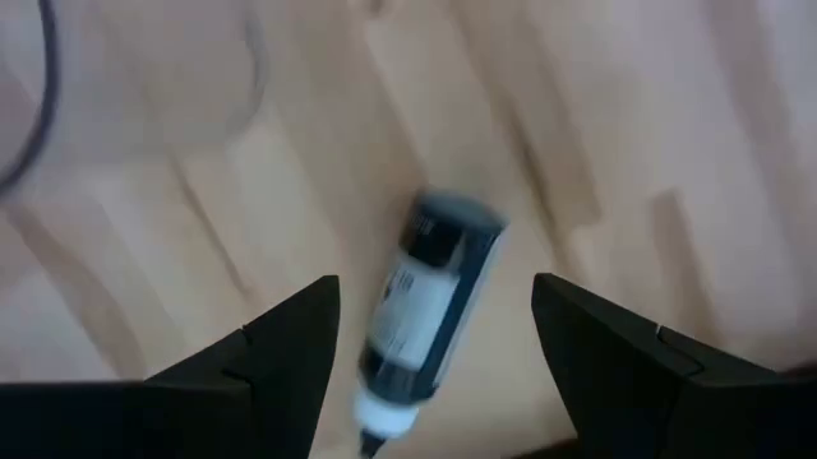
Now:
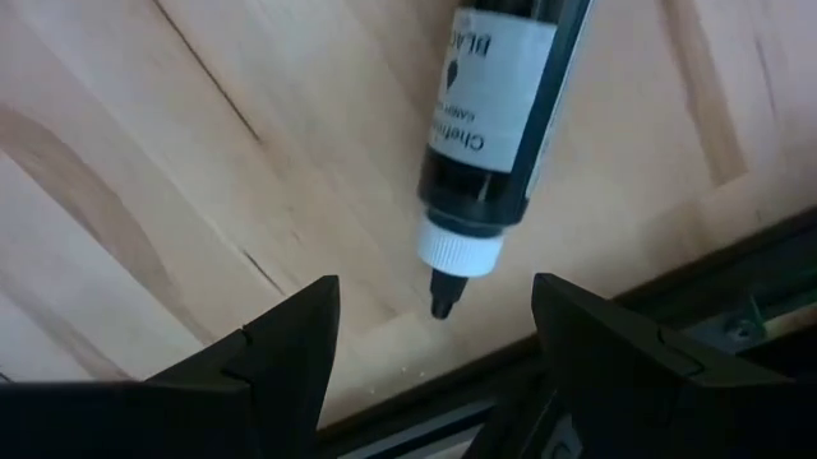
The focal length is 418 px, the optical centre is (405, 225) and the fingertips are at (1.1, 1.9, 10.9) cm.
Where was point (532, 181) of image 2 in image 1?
[441, 371]
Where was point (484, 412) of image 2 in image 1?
out of view
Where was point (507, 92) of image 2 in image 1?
[422, 314]
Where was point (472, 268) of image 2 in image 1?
[391, 430]
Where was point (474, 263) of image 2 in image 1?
[393, 427]
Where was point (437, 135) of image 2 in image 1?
[373, 331]
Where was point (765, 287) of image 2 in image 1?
out of view
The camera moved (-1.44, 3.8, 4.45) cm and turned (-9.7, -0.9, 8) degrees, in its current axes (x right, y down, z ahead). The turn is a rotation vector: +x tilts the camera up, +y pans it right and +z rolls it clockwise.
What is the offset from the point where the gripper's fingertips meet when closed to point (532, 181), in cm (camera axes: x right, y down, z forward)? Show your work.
Same point in image 1: (441, 371)
Lens distortion: small
Corrected for the turn = (441, 371) rotated by (9.7, 0.9, -8) degrees = (460, 289)
Shift in y = 289 - 181 = 108 px
Pixels from centre = 289 - 225 = 64 px
Depth = (focal length × move down - pixels from centre × move ahead) / shift = (418 × 3.8 - 64 × 4.45) / 108 = (1588.4 - 284.8) / 108 = 1303.6 / 108 = 12.1 cm
Right of the camera = (x - centre x) × depth / focal length = (532 - 405) × 12.1 / 418 = 3.7 cm
Down from the camera = (y - centre y) × depth / focal length = (181 - 225) × 12.1 / 418 = -1.3 cm
From the fingertips = (right, down, depth) - fingertips = (3.7, -1.3, 12.1) - (1.1, 1.9, 10.9) = (2.6, -3.2, 1.2) cm
Between the fingers? no
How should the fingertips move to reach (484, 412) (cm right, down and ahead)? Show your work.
Same point in image 1: out of view, so can't triangulate
Depth by eye ≈ 16.8 cm
Right of the camera = (x - centre x) × depth / focal length = (484 - 405) × 16.8 / 418 = 3.2 cm
Down from the camera = (y - centre y) × depth / focal length = (412 - 225) × 16.8 / 418 = 7.5 cm
From the fingertips = (right, down, depth) - fingertips = (3.2, 7.5, 16.8) - (1.1, 1.9, 10.9) = (2.1, 5.6, 5.9) cm
Between the fingers? no
